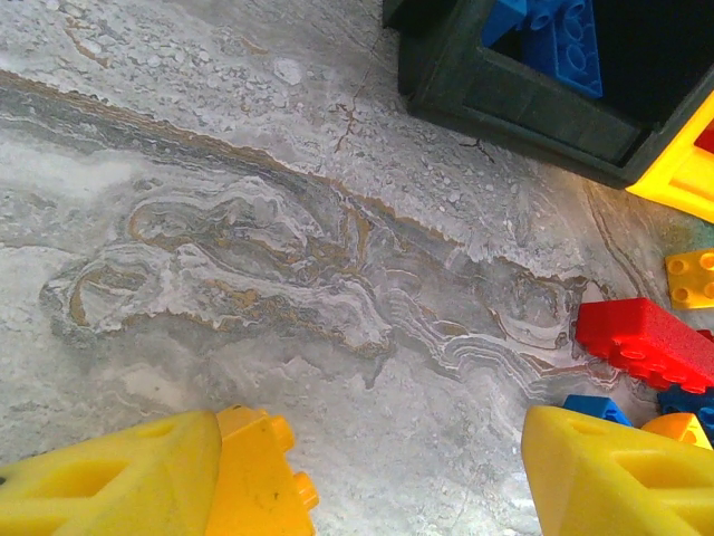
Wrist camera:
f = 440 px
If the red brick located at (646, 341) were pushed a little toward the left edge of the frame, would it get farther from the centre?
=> no
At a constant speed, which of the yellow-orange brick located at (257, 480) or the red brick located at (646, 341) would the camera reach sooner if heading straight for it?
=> the yellow-orange brick
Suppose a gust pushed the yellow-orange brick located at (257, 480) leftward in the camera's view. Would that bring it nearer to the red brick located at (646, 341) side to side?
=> no
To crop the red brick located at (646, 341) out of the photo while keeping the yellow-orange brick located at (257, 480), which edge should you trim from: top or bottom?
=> top
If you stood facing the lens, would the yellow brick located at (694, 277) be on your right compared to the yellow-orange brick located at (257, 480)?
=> no
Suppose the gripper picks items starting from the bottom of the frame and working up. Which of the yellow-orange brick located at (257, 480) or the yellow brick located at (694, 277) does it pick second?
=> the yellow brick
